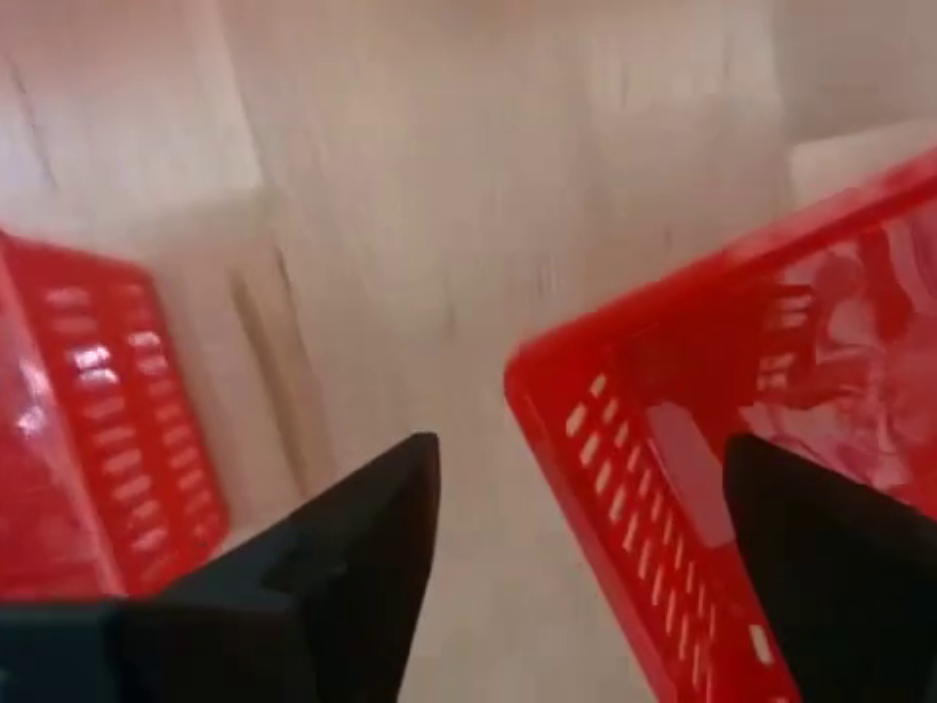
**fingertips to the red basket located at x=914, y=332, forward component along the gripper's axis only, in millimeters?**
57 millimeters.

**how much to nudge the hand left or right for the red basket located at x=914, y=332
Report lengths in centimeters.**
Right by 8.7 centimeters.

